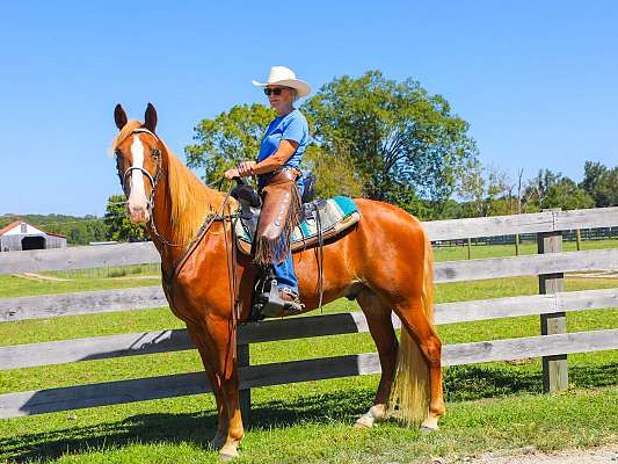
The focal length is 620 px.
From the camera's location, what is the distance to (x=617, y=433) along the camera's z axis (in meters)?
4.75

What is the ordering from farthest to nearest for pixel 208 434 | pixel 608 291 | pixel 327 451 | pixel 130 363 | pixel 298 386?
pixel 130 363 > pixel 298 386 > pixel 608 291 > pixel 208 434 > pixel 327 451

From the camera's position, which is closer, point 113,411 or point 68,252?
point 68,252

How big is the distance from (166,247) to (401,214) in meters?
2.15

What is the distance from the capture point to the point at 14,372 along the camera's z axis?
394 inches

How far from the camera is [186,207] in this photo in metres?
4.99

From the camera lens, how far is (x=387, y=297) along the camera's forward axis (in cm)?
556

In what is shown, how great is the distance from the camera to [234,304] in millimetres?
5036

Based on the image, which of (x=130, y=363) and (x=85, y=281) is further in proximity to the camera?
(x=85, y=281)

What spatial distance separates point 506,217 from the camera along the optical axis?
21.0 ft

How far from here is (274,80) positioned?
5.21 meters

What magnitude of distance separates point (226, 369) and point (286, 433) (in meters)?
0.87

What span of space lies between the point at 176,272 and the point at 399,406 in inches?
95.8

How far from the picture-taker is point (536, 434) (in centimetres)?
483

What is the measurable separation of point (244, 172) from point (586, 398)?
380 centimetres

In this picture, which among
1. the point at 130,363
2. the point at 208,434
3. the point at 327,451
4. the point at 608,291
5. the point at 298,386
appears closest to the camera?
the point at 327,451

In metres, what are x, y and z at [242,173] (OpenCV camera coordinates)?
(-0.52, -0.46, 4.94)

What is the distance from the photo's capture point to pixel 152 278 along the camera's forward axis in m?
29.7

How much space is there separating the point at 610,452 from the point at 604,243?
37.0 meters

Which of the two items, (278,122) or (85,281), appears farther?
(85,281)

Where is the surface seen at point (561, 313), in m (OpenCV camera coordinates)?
(2.71, 0.88, 6.63)

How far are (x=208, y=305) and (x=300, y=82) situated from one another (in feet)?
6.53

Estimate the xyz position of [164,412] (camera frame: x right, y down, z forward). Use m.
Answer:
(-1.63, 2.03, 7.05)
